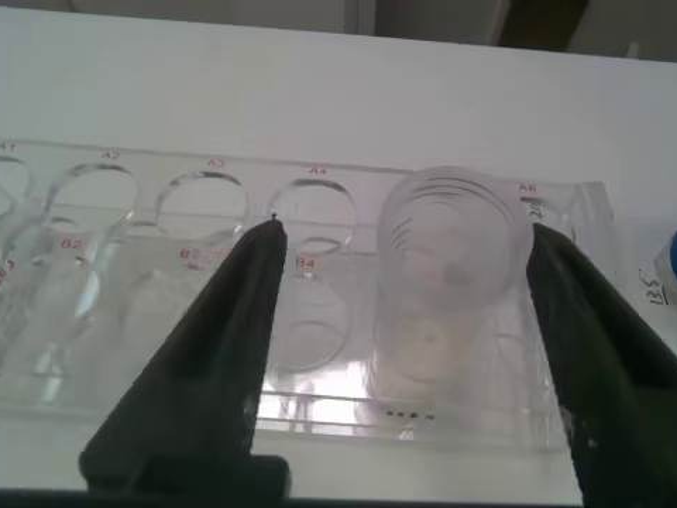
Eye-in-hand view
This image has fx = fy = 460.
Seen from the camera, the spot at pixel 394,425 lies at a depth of 18.1 centimeters.
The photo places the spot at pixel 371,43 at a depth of 29.0 centimeters.
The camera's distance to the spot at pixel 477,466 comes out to 17.4 centimeters.
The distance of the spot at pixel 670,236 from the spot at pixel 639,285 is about 3.8 centimeters.
